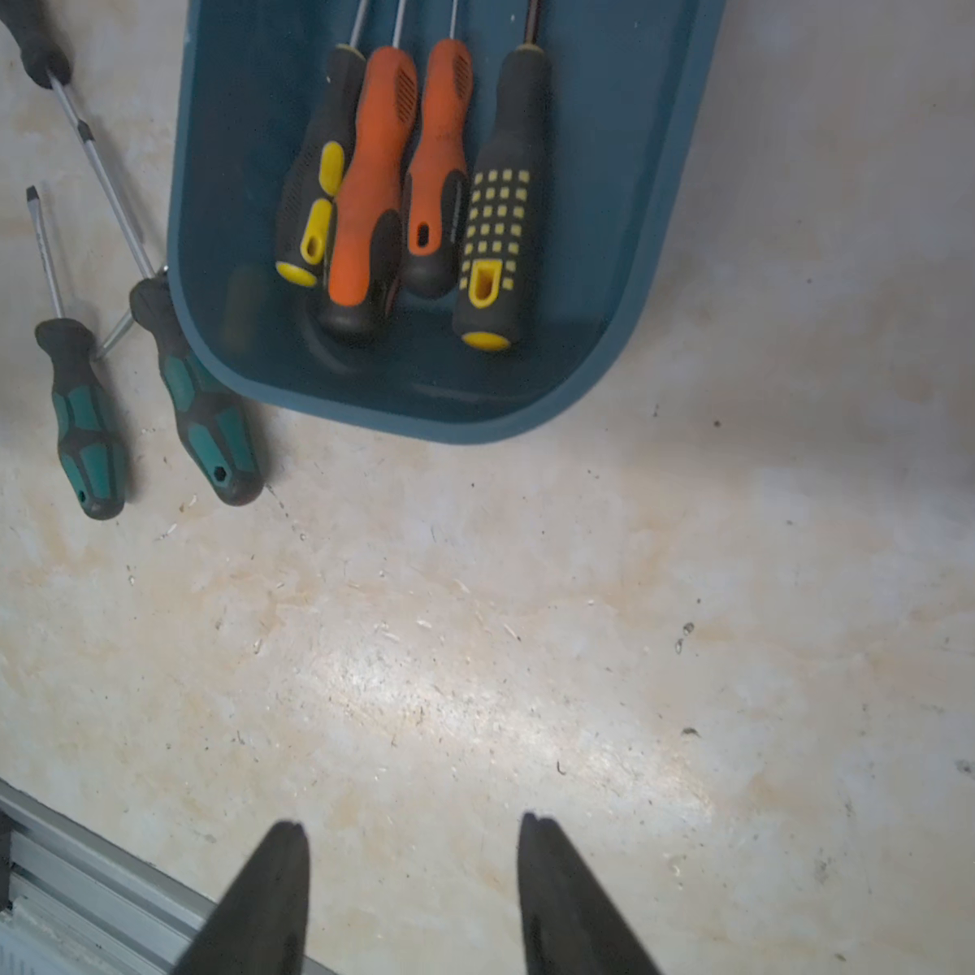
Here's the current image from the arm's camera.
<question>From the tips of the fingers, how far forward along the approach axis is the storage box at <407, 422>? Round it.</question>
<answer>Still 0.10 metres.</answer>
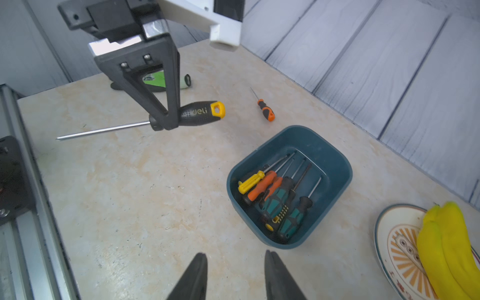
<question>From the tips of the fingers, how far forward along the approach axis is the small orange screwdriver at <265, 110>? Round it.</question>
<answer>Still 0.41 metres.</answer>
